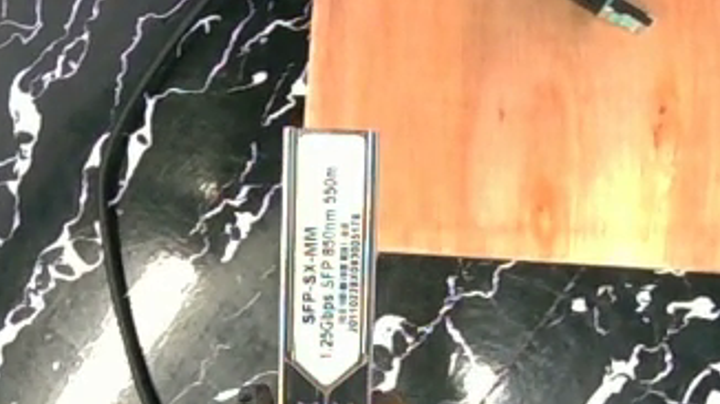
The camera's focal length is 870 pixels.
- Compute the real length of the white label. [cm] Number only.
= 3.7
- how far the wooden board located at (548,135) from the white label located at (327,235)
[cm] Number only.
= 29.5
